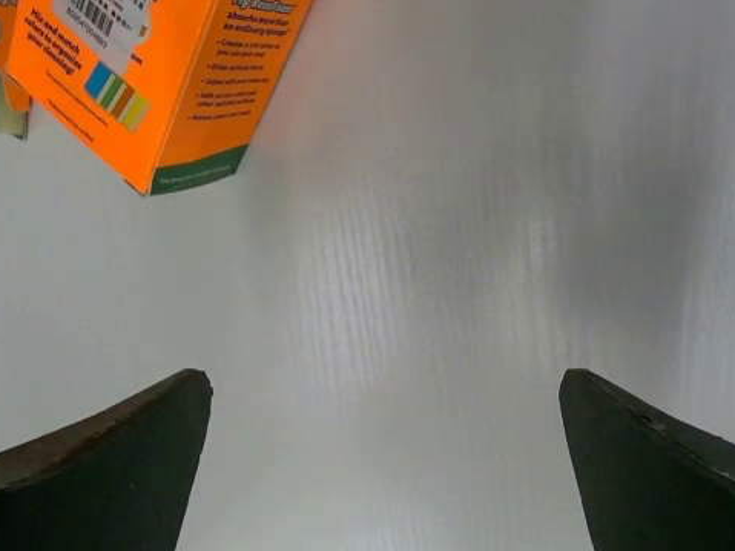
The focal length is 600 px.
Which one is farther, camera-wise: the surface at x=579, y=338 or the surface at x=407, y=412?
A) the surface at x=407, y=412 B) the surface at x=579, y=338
A
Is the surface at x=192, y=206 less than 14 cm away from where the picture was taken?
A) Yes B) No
B
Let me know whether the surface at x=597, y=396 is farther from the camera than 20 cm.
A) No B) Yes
A
